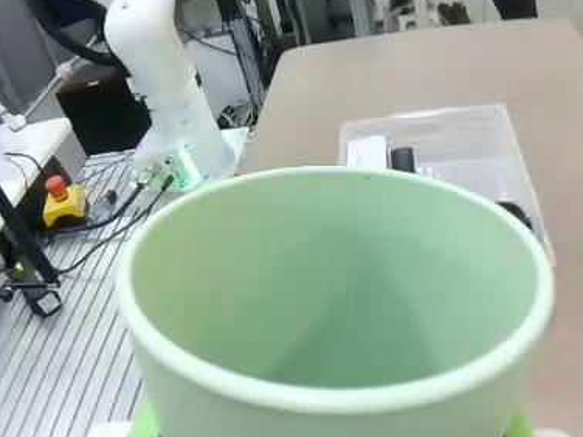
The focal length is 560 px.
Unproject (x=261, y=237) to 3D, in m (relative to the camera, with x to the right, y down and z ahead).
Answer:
(-0.007, 0.005, 0.133)

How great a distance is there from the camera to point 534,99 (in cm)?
79.2

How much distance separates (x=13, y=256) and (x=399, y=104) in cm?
77.9

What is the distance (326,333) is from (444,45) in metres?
0.96

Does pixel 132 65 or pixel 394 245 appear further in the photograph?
pixel 132 65

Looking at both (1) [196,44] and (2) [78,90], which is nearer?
(2) [78,90]

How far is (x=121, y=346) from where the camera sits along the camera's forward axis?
81.5cm

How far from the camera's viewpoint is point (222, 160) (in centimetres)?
108.3

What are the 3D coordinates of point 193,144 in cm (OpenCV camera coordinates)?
(-18.4, -13.7, 103.1)

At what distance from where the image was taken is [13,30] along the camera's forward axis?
3.52m

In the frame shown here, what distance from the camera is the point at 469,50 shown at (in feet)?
3.14

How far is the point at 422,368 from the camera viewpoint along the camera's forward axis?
133 millimetres

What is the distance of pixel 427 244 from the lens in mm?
122

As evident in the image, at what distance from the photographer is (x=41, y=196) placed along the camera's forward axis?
1.14 m

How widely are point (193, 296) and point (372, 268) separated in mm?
43

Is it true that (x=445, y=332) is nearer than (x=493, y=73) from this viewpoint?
Yes

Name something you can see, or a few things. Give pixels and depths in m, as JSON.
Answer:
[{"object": "pale green cup", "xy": [335, 340], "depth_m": 0.144}, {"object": "white perforated basket", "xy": [475, 135], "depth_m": 0.693}]

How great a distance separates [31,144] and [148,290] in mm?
1208
